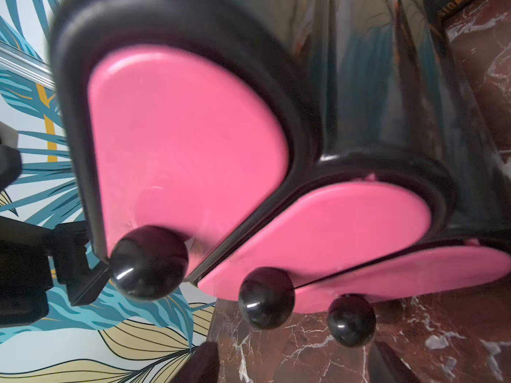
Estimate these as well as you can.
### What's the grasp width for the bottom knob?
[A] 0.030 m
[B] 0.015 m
A

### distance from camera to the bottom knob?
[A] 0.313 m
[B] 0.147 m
B

